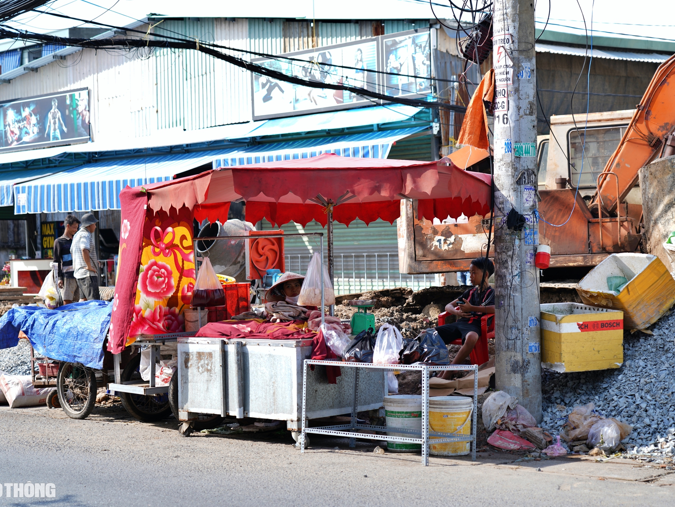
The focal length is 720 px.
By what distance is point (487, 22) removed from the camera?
898 centimetres

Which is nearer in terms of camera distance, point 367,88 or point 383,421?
point 383,421

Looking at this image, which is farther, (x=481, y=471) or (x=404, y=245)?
(x=404, y=245)

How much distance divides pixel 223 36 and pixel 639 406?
14.3 meters

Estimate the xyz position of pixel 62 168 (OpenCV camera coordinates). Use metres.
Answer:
(-7.45, -2.30, 19.32)

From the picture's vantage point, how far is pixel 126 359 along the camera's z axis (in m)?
7.89

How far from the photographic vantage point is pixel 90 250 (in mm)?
10318

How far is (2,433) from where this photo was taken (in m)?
7.33

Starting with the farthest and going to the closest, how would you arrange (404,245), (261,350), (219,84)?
(219,84) > (404,245) > (261,350)

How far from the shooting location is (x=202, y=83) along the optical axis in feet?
59.0

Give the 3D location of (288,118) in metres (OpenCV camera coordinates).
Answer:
(-1.13, -3.12, 16.52)

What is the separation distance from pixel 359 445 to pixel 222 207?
321 centimetres

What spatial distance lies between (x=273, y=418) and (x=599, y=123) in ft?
26.2

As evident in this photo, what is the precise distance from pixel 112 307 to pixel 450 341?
3.64 m

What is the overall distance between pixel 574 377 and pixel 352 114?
9205 millimetres

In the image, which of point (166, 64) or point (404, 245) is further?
point (166, 64)

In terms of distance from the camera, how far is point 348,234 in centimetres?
1642

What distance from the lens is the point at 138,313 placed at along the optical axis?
24.5 feet

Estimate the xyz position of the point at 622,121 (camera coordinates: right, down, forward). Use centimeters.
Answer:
(456, -211, 1153)

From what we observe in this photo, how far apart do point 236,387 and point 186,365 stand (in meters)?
0.70

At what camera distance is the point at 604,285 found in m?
8.30

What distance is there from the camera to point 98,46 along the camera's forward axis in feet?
35.2

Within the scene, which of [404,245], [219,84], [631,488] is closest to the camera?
[631,488]
